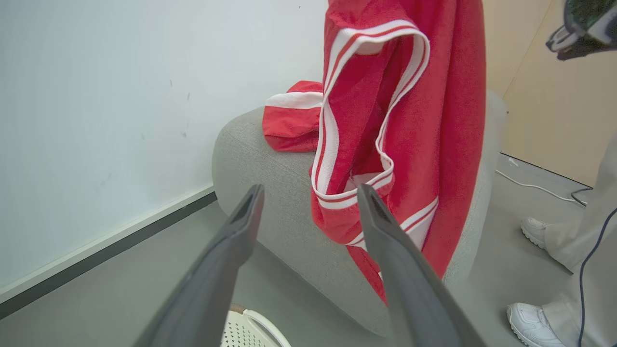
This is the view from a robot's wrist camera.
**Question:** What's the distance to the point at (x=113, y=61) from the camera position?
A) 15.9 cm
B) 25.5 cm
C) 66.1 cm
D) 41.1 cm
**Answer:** D)

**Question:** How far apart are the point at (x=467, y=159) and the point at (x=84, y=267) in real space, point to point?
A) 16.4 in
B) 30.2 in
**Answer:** B)

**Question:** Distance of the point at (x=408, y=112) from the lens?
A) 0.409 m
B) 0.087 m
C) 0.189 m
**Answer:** C)

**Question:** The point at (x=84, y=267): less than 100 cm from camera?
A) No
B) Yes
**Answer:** B)

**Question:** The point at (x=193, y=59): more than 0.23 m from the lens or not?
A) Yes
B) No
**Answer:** A)

